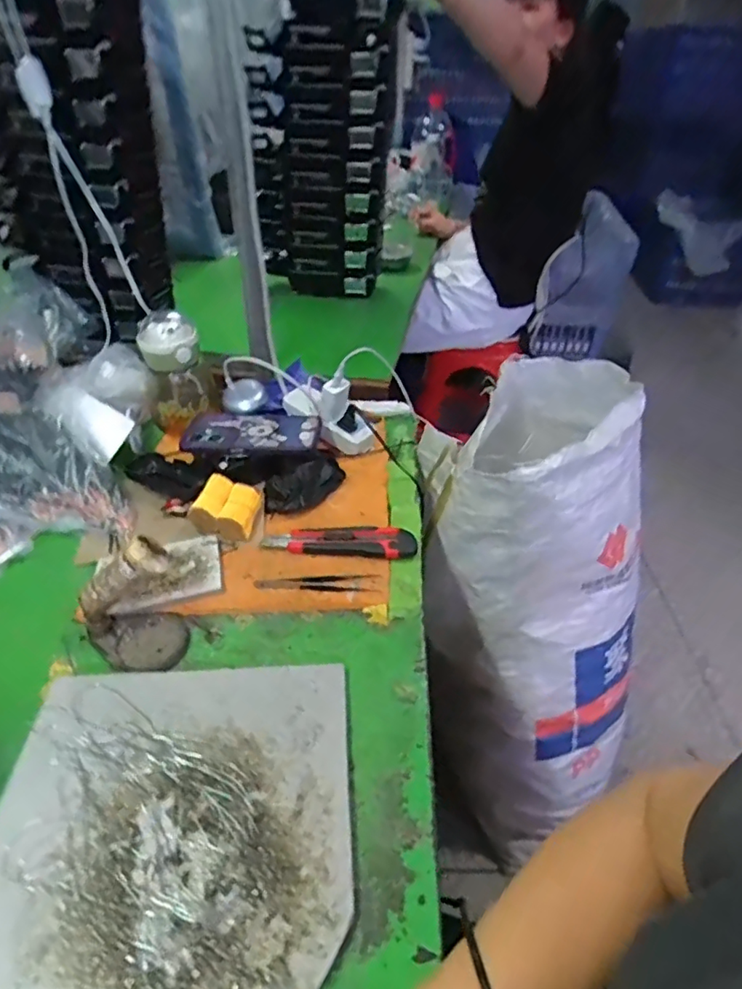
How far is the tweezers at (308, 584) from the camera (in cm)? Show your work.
Edge pixels: (254, 584), (374, 583)
Physical size across the line of sight ≈ 12.1 cm
Size in pixels = √((374 - 254)² + (584 - 583)²) = 120 px
Focal length ≈ 560 px
Depth = focal length × physical size / size in pixels = 560 × 12.1 / 120 = 56.5 cm
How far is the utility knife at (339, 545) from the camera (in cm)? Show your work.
Edge pixels: (261, 543), (418, 543)
Physical size across the line of sight ≈ 17.0 cm
Size in pixels = 418 - 261 = 157 px
Depth = focal length × physical size / size in pixels = 560 × 17.0 / 157 = 60.6 cm
